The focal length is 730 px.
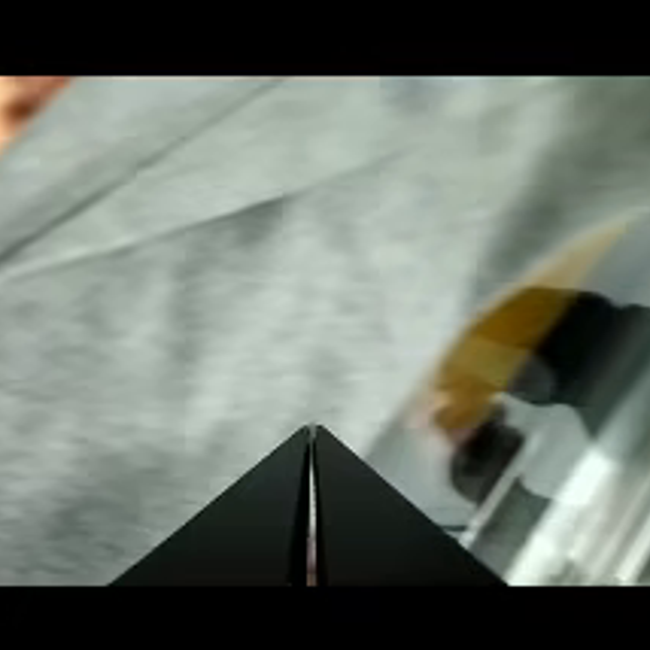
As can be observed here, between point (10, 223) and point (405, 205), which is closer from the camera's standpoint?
point (10, 223)

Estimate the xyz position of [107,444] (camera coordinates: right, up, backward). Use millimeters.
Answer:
(-61, -34, -203)

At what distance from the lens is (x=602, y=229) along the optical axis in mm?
360

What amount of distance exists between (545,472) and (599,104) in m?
0.19

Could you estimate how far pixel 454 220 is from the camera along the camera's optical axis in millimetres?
280

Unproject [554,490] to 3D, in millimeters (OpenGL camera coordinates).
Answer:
(128, -93, -409)

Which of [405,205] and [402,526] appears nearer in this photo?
[402,526]

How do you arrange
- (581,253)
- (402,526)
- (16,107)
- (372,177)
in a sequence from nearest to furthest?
(402,526), (16,107), (372,177), (581,253)

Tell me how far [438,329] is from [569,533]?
212 mm

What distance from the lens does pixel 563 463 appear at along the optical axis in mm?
407

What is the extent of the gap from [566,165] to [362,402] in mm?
140

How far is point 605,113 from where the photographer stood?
32.8cm

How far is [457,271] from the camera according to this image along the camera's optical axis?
29.1cm

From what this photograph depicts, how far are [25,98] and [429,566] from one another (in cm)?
13.4

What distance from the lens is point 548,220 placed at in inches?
12.78

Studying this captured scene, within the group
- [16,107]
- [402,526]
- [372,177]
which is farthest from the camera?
[372,177]

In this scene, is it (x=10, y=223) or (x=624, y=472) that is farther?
(x=624, y=472)

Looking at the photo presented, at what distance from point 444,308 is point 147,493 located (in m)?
0.14

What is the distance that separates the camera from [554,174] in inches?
12.42

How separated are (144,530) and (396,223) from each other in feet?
0.43

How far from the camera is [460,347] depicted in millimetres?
312

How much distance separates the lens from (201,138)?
196 millimetres

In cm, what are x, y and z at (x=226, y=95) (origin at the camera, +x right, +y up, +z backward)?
(-2.6, 6.1, -19.4)
